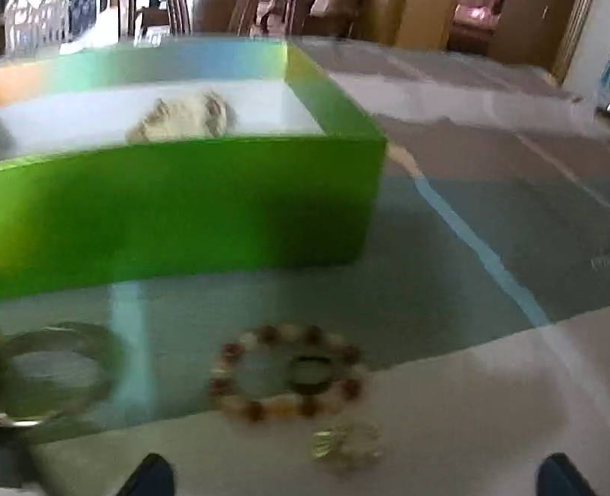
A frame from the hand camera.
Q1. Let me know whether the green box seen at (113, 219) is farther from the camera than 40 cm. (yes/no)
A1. no

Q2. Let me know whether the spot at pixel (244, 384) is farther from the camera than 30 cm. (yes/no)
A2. no

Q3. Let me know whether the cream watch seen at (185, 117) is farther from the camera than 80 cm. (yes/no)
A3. no

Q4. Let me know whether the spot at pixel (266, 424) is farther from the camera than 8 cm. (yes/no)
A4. yes

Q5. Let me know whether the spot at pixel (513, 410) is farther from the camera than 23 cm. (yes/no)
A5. no

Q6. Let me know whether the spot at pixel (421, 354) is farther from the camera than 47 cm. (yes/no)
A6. no

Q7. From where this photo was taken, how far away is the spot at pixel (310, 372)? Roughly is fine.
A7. 18 cm

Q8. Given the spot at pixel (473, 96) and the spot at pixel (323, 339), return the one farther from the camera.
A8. the spot at pixel (473, 96)

